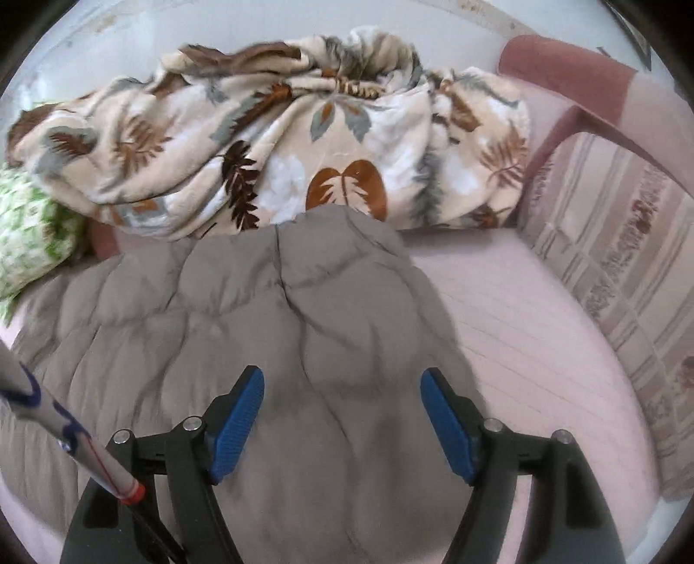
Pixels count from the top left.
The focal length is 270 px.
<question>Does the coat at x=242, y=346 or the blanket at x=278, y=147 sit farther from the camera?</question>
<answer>The blanket</answer>
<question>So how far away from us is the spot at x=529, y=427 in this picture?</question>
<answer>223 millimetres</answer>
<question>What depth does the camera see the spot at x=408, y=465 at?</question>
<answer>119 millimetres</answer>
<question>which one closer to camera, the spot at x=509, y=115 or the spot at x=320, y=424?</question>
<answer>The spot at x=320, y=424</answer>
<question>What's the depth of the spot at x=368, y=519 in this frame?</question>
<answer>99 millimetres</answer>
